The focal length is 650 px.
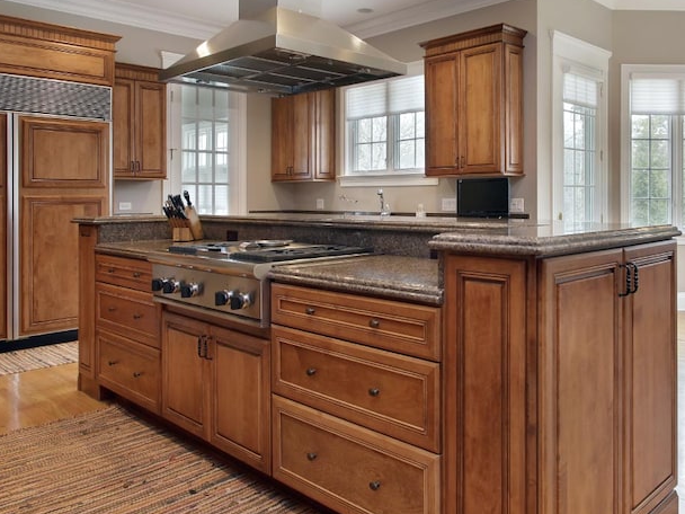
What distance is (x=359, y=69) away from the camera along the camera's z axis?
130 inches

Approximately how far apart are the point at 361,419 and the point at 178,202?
216 cm

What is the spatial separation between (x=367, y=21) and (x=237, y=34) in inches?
148

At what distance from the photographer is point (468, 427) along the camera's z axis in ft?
5.63

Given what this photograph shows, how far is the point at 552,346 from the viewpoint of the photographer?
1598 millimetres

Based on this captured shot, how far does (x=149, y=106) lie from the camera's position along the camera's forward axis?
19.6 feet

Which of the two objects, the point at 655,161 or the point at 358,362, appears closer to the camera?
the point at 358,362

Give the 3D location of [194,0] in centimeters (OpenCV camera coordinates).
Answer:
(-134, -232, 594)

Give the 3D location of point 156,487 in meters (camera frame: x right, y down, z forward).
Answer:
(-0.74, 0.91, 2.61)

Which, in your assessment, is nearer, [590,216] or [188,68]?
[188,68]

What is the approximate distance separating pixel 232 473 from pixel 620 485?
1535 millimetres

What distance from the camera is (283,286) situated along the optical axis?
7.53 feet

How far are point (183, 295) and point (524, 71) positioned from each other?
3.68 metres

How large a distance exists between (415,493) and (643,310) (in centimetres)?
92

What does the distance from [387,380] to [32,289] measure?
4046mm

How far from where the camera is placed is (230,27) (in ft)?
10.7

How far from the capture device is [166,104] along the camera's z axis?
612cm

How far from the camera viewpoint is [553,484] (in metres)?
1.62

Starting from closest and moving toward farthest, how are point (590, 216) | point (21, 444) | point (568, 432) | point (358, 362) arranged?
point (568, 432), point (358, 362), point (21, 444), point (590, 216)

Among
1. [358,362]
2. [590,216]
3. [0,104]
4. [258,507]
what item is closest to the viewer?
[358,362]

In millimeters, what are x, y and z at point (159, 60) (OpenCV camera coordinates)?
(-1747, -1884, 6292)

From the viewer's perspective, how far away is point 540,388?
157 cm

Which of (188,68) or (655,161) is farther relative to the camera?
(655,161)
